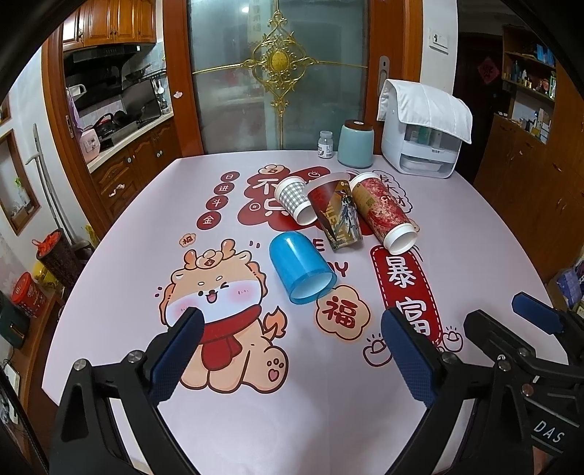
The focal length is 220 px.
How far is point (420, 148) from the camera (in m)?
0.544
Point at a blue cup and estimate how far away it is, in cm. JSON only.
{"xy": [307, 277], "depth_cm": 29.3}
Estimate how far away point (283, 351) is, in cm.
27.1
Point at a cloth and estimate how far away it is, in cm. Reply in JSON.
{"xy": [422, 104], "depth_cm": 45.0}
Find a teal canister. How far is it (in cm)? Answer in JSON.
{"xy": [356, 140], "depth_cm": 58.1}
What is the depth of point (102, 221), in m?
1.014
